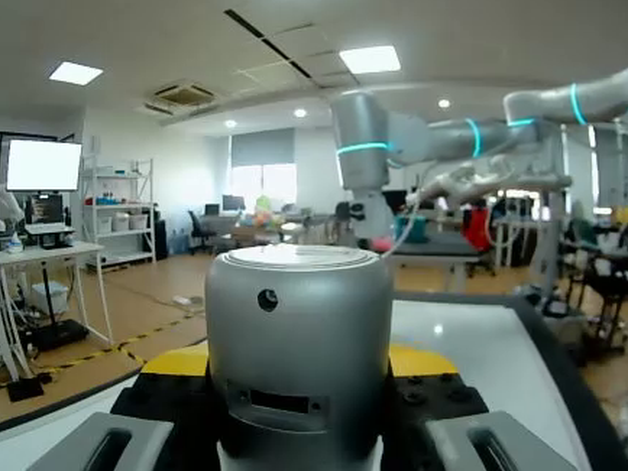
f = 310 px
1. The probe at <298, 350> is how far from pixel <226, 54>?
3.49m
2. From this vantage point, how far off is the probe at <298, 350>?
0.07m
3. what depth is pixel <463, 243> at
1.90m
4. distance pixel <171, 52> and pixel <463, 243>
3.29m
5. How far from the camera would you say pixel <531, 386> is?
0.32m
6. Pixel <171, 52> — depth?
2.58m
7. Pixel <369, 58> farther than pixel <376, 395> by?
2.87m
